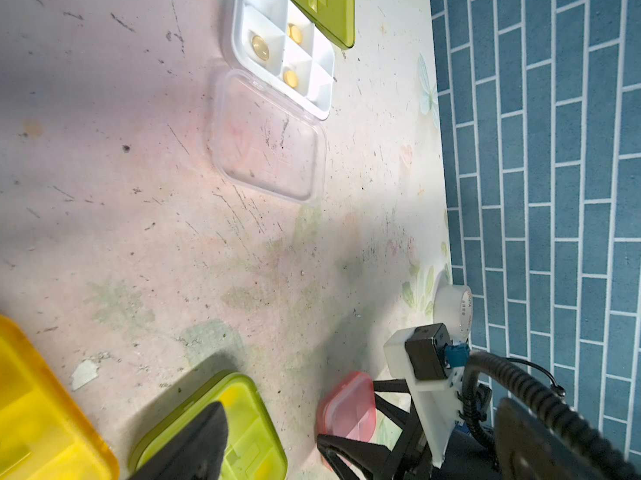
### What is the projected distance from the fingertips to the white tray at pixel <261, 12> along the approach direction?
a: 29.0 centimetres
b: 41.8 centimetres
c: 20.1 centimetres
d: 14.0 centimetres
c

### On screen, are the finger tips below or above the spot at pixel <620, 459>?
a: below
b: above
b

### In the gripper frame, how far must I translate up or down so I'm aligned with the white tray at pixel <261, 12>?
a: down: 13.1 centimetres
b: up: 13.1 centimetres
b

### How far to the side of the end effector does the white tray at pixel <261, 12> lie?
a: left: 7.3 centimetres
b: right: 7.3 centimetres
a

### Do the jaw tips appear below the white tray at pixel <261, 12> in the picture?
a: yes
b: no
a

